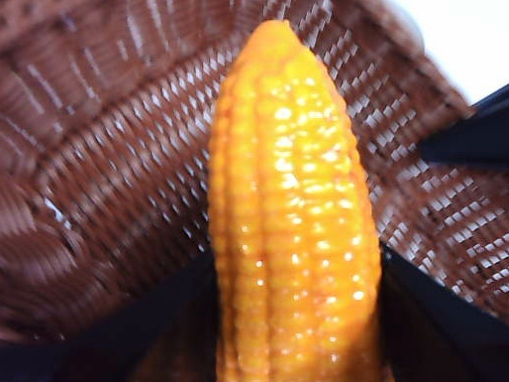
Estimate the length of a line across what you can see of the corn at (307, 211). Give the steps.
Actual span: about 4.1 cm
Opposite edges: (209, 216), (371, 209)
Span in pixels = sqrt((371 - 209)^2 + (216 - 209)^2) = 162 px
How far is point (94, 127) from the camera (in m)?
0.23
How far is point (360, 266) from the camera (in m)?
0.11
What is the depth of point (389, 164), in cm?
26.0
